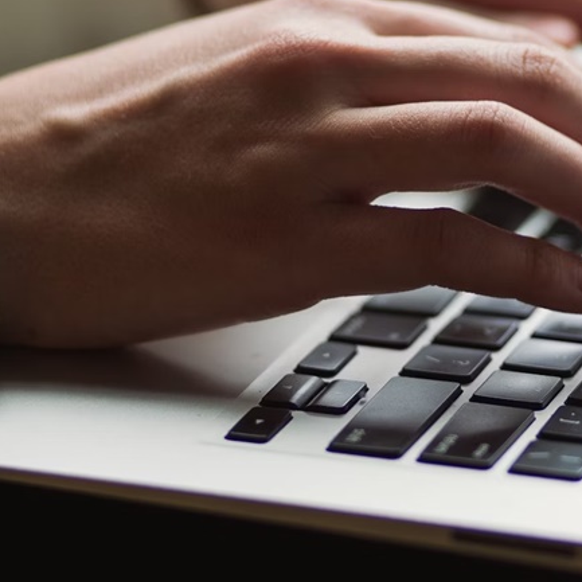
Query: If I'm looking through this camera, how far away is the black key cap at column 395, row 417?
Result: 19.3 inches.
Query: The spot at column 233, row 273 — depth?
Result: 20.4 inches.
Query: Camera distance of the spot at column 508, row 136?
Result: 20.2 inches.
